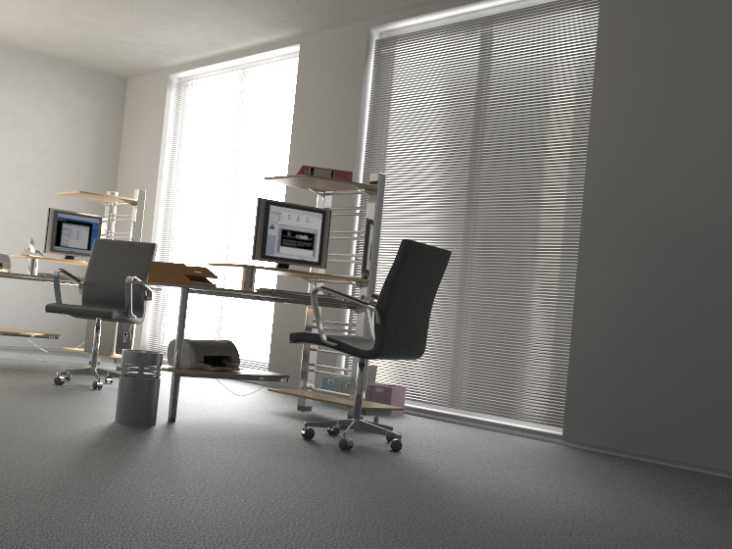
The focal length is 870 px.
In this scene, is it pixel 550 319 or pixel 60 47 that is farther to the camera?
pixel 60 47

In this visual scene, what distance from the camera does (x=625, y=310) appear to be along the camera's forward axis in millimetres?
5173

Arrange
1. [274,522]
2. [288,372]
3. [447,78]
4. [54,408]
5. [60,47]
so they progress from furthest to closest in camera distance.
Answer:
[60,47] → [288,372] → [447,78] → [54,408] → [274,522]

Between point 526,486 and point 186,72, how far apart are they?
20.5 feet

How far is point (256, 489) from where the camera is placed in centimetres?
308

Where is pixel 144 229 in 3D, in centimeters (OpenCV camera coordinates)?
(-228, -46, 883)

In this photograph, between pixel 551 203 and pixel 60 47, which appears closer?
pixel 551 203

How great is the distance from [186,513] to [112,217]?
18.1 ft

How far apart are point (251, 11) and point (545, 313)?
3.37 meters

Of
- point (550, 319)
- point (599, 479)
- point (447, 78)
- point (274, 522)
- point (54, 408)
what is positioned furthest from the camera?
point (447, 78)

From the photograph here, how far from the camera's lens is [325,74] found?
7168 mm

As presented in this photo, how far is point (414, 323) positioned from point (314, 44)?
3639mm

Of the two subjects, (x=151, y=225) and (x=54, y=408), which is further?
(x=151, y=225)

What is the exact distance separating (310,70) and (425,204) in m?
1.77

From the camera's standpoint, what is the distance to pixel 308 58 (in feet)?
24.1

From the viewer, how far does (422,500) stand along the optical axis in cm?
321

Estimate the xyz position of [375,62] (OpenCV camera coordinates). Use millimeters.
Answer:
(74, -1672, 6890)

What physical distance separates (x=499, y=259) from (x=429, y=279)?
153 centimetres

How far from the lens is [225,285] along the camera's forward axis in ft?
25.9

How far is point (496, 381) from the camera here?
5811mm

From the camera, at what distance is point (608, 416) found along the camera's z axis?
17.0 ft

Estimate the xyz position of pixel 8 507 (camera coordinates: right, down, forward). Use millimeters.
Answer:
(-1040, 677, 2467)

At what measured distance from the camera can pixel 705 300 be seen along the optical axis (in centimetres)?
486
